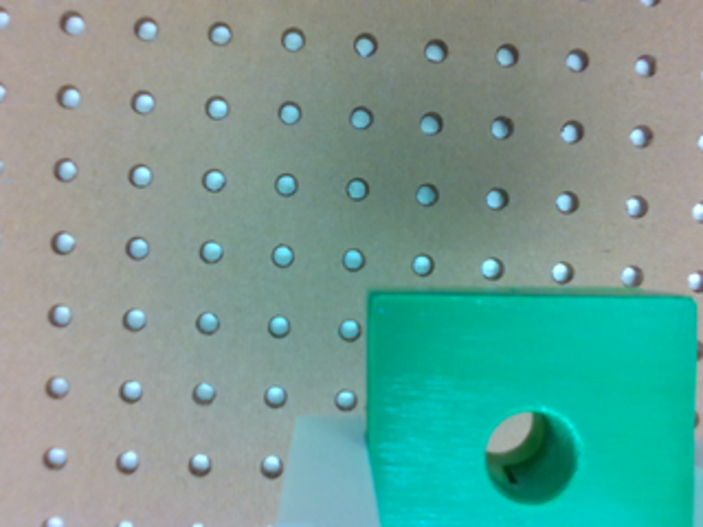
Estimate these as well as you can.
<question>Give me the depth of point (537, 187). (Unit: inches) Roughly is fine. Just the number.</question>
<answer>10</answer>
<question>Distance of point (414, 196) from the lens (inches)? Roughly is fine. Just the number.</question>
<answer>9</answer>
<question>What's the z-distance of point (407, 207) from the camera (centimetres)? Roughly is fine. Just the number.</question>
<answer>24</answer>
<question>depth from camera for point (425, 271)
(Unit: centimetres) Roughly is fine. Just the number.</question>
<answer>24</answer>
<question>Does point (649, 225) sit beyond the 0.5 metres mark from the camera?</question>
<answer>No.</answer>
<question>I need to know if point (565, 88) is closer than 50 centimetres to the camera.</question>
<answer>Yes.</answer>
